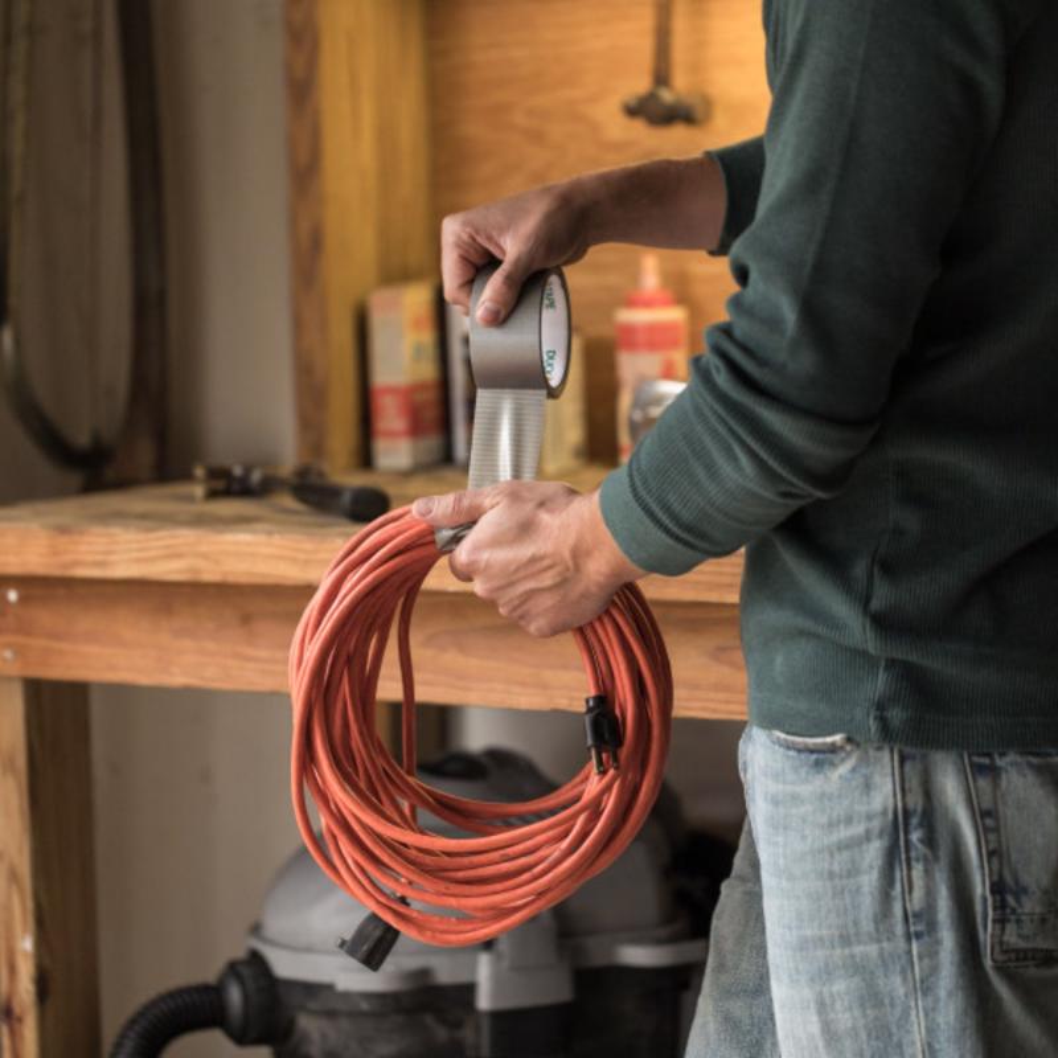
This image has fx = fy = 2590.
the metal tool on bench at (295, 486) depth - 236 centimetres
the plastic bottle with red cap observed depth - 265 centimetres
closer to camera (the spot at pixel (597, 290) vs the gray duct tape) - The gray duct tape
